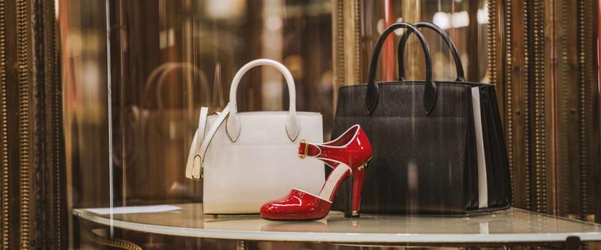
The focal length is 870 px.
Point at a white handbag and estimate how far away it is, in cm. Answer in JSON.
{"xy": [253, 152], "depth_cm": 164.1}
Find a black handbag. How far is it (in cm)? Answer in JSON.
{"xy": [426, 139], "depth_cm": 161.6}
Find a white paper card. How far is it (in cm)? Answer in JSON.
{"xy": [134, 209], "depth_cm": 185.9}
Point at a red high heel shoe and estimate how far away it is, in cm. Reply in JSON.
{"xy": [342, 167], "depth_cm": 160.3}
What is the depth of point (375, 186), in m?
1.633
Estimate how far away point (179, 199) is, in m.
1.916
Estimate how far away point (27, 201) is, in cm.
188.2
